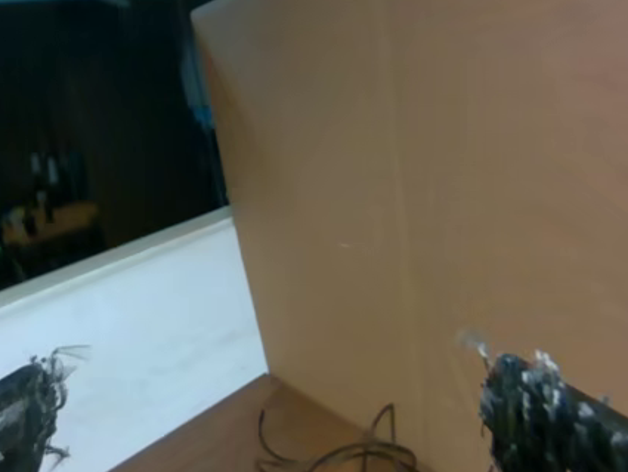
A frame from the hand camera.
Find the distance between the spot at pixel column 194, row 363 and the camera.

About 0.952 metres.

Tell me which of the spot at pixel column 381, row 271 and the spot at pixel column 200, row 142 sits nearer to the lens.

The spot at pixel column 381, row 271 is closer to the camera.

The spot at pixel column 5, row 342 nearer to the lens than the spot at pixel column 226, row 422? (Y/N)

Y

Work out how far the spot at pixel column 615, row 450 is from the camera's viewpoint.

It's 0.066 metres away.

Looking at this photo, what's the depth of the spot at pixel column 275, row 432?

Somewhere near 0.897 metres.

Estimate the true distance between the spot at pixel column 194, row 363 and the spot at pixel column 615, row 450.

Approximately 0.958 metres.

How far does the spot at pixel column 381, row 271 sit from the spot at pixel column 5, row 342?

approx 0.595 metres

